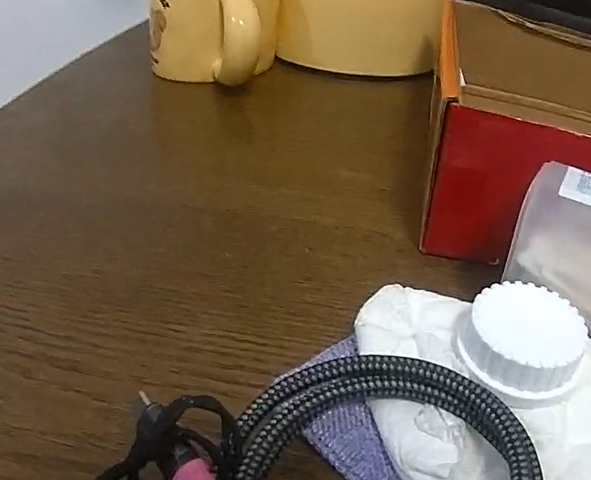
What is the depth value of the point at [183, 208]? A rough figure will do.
Looks like 28 cm.
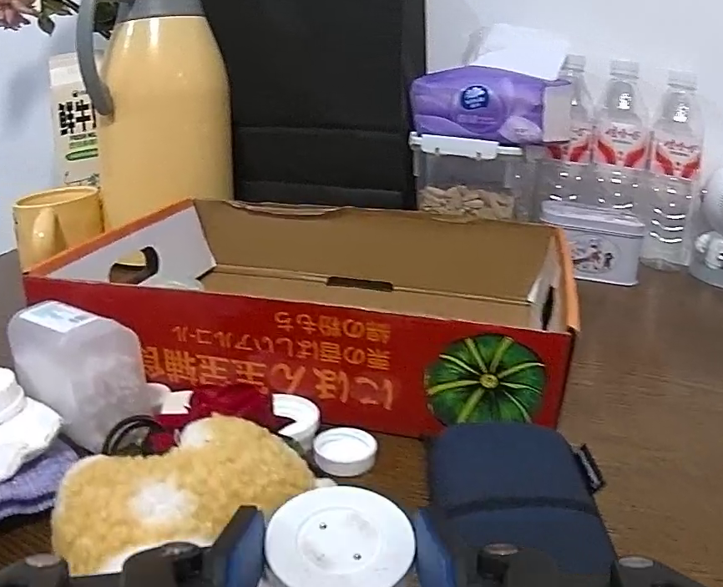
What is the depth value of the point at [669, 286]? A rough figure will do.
Looks like 59 cm.
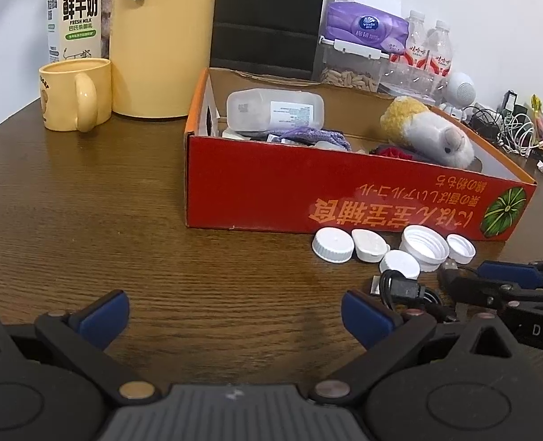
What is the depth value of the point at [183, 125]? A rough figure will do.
Looks like 39 cm.
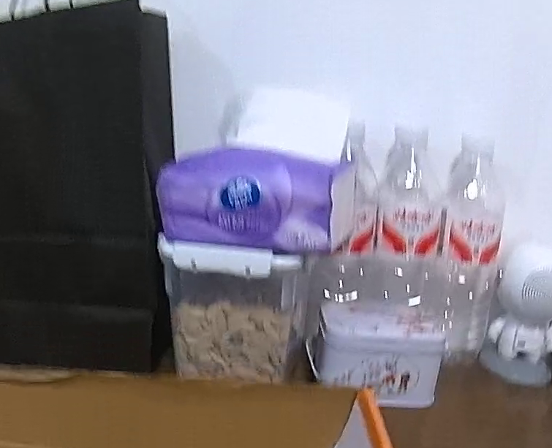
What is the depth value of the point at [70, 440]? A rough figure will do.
Looks like 32 cm.
